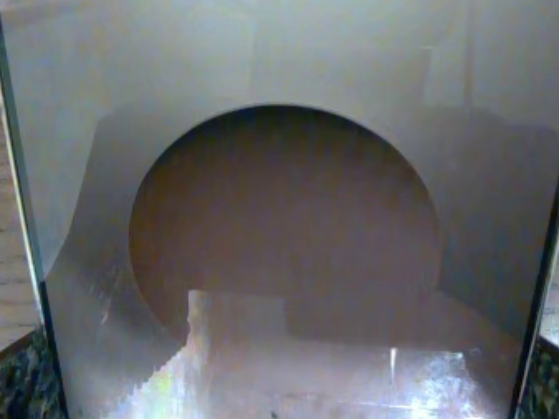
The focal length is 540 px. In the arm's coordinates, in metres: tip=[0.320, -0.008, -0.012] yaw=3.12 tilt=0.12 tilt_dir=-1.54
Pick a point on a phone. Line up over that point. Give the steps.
Phone: pixel (298, 47)
Where the gripper would land: (294, 363)
Gap right in the image ≈ 0.000 m
Gap up in the image ≈ 0.056 m
Image right, in the arm's axes = (cos(yaw), sin(yaw)) = (cos(3.12), sin(3.12)) = (-1.000, 0.022)
Image up, in the arm's axes = (-sin(yaw), cos(yaw)) = (-0.022, -1.000)
Move = gap right × image right + gap up × image up = 0.000 × (-1.000, 0.022) + 0.056 × (-0.022, -1.000) = (-0.001, -0.056) m
New position = tip + move = (0.320, -0.008) + (-0.001, -0.056) = (0.319, -0.064) m
Distance to move = √((-0.001)² + (-0.056)²) = 0.056 m
Lined up before the move (within 0.02 m)? 0.056 ≥ 0.02, so no
